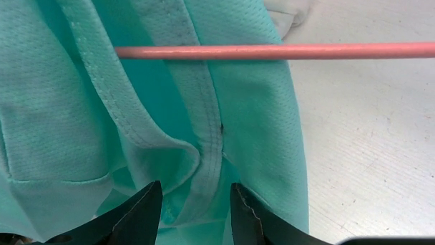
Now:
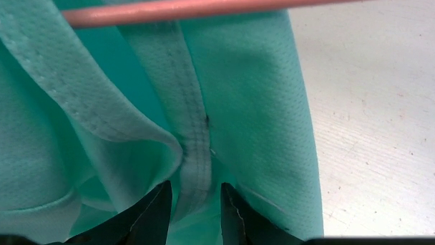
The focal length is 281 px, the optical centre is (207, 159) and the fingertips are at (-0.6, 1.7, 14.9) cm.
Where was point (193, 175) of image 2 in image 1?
[204, 174]
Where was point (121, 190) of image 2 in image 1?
[144, 182]
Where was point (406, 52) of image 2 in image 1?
out of view
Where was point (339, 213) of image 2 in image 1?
[351, 225]
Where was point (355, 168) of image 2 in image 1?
[372, 184]
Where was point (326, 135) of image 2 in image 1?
[347, 149]
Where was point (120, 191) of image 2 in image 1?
[144, 182]
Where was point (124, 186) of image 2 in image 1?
[147, 179]
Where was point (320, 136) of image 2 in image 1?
[341, 149]
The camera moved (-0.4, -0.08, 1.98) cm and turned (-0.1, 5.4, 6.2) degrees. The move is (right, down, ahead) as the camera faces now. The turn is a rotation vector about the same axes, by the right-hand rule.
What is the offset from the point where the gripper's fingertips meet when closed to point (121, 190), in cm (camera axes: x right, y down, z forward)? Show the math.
Match in image 1: (144, 182)
Lens distortion: small
Corrected for the turn = (144, 182) rotated by (0.1, -5.4, -6.2) degrees = (119, 190)
Shift in x = 119 - 121 = -2 px, too small to triangulate
Estimated depth ≈ 15.6 cm
Right of the camera = (x - centre x) × depth / focal length = (121 - 207) × 15.6 / 281 = -4.8 cm
Down from the camera = (y - centre y) × depth / focal length = (190 - 159) × 15.6 / 281 = 1.7 cm
Offset = (right, down, depth) - fingertips = (-4.8, 1.7, 15.6) - (-0.6, 1.7, 14.9) = (-4.2, 0.0, 0.7) cm
Between the fingers? maybe
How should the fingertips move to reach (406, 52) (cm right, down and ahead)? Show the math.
Match in image 1: out of view, so can't triangulate
Estimated depth ≈ 27.3 cm
Right of the camera ≈ 19.7 cm
Down from the camera ≈ -10.5 cm
Offset = (right, down, depth) - fingertips = (19.7, -10.5, 27.3) - (-0.6, 1.7, 14.9) = (20.3, -12.2, 12.4) cm
Between the fingers? no
